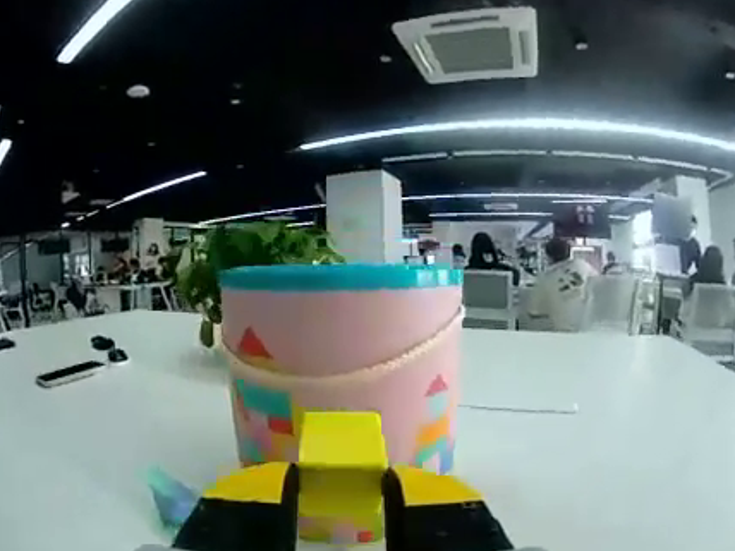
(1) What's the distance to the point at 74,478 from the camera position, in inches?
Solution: 9.1 in
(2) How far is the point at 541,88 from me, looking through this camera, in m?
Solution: 2.887 m
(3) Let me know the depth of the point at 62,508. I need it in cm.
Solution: 17.9 cm
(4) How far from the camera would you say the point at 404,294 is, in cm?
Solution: 21.3 cm
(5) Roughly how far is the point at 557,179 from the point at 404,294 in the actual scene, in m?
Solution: 6.568 m
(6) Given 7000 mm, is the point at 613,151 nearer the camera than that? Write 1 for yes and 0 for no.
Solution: 1
